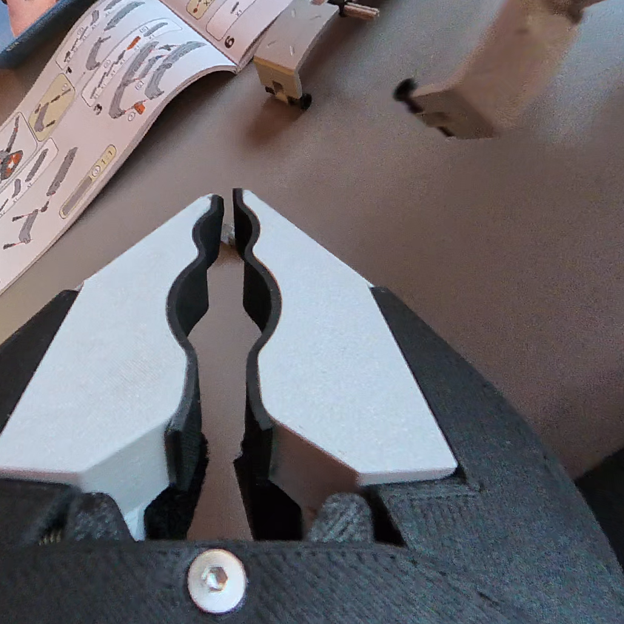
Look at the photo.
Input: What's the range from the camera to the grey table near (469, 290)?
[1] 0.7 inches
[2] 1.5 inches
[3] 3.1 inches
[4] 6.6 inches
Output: [4] 6.6 inches
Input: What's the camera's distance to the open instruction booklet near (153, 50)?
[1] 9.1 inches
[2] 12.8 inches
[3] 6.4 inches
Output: [1] 9.1 inches
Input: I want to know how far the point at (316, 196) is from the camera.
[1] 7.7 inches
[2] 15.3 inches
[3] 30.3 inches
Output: [1] 7.7 inches
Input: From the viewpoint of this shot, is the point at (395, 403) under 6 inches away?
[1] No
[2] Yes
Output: [2] Yes
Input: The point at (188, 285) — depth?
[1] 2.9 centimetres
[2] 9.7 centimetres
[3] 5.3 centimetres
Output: [2] 9.7 centimetres
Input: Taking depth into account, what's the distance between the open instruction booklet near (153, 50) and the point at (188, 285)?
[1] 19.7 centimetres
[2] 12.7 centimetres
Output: [1] 19.7 centimetres
